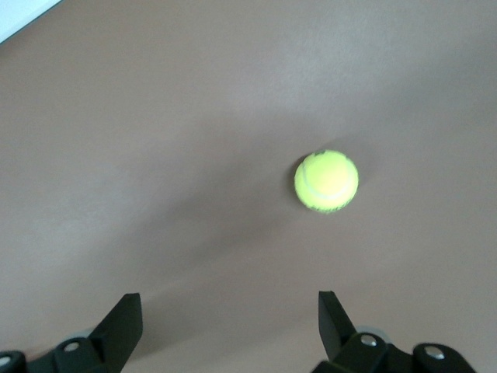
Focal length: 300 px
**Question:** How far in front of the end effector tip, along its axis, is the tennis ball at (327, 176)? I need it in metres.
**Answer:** 0.144 metres

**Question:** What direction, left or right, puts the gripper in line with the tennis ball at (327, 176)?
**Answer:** Right

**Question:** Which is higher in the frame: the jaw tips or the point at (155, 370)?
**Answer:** The jaw tips

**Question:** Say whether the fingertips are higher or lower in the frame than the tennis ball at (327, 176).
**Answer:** Lower

